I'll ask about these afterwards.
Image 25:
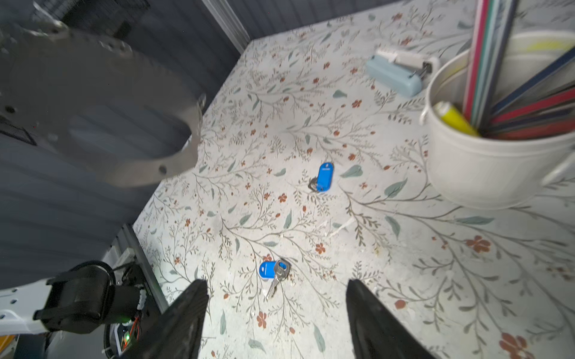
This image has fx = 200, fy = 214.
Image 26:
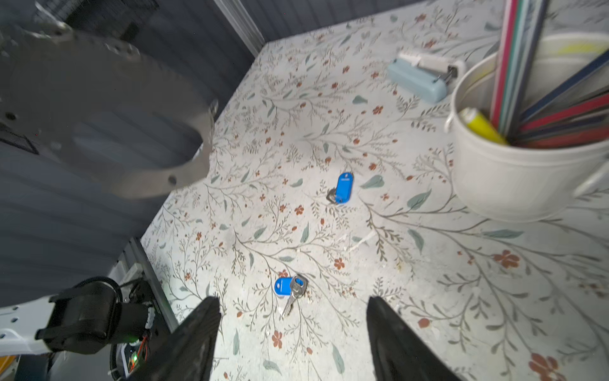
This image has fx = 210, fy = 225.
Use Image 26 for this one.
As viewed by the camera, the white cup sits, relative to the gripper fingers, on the right.
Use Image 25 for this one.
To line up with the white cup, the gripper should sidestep right.
